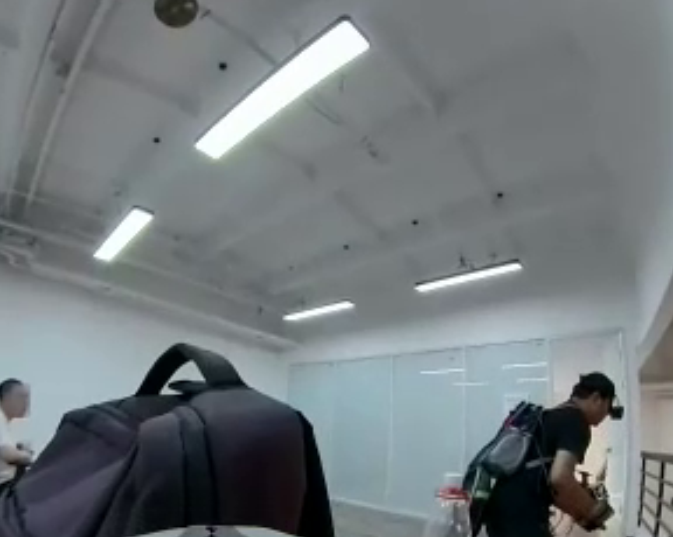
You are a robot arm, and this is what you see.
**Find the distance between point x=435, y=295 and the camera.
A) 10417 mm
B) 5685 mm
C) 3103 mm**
B) 5685 mm

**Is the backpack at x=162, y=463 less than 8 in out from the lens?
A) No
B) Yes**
B) Yes

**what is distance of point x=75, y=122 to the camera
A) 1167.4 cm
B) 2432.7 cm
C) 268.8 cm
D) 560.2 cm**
C) 268.8 cm

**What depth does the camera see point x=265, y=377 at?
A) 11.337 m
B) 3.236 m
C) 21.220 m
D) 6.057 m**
D) 6.057 m

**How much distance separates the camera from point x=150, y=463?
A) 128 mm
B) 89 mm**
A) 128 mm

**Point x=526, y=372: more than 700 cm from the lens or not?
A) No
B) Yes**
A) No

